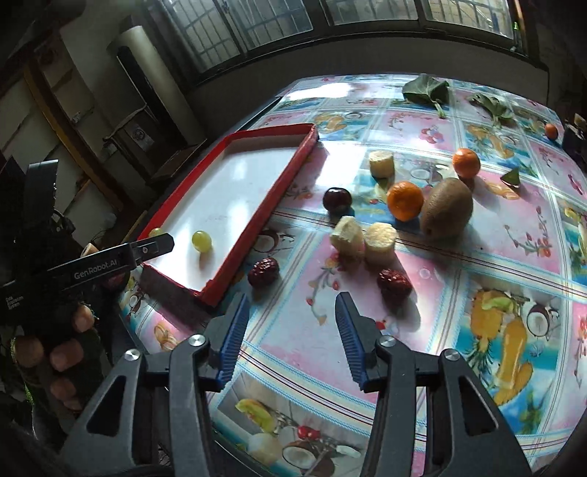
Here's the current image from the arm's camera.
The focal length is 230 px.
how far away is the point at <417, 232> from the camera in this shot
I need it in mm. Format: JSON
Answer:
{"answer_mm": 181}
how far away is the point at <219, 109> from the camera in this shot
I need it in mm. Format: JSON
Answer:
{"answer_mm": 1563}
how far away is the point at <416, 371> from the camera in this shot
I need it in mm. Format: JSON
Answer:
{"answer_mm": 61}
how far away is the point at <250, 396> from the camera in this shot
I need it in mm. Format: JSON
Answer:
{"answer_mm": 140}
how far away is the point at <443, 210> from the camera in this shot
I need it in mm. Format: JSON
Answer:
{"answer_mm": 144}
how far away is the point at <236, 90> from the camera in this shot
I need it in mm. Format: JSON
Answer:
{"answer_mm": 1366}
